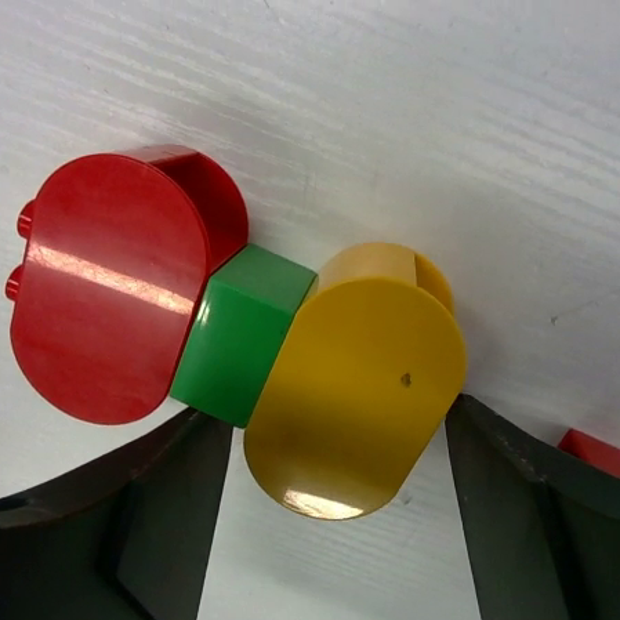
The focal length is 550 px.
To push the small red square plastic brick at <591, 449> closer to the green brick at <253, 296>, which way in the camera image should the gripper shove it, left or right?
Answer: left
If a tool sweeps the small red square plastic brick at <591, 449> leftward in the camera image, does the small red square plastic brick at <591, 449> get closer to the red round lego at <127, 234>?
Answer: yes
An arm moving in from the image's left side grabs the first object it reaches horizontally. Which is it, the red round lego at <127, 234> or the green brick at <253, 296>?
Answer: the red round lego
